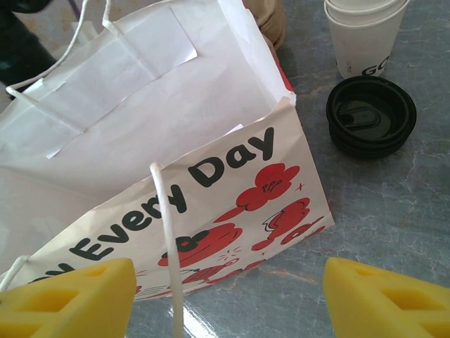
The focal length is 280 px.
Quick one: is the black lid leftward of the tool tip? no
Still short of the black lid after the jaws advance 200 millimeters straight ahead? yes
